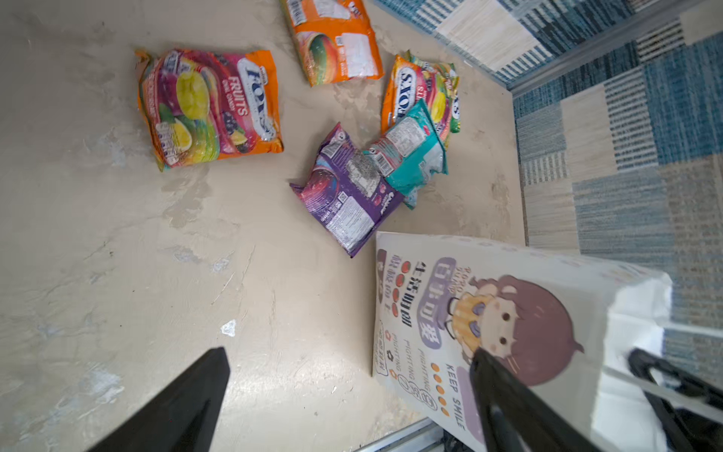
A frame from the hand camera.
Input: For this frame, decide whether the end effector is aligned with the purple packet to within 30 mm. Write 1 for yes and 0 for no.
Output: 0
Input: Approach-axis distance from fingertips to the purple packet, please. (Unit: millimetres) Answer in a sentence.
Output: The gripper's remaining advance to be level with the purple packet is 275 mm.
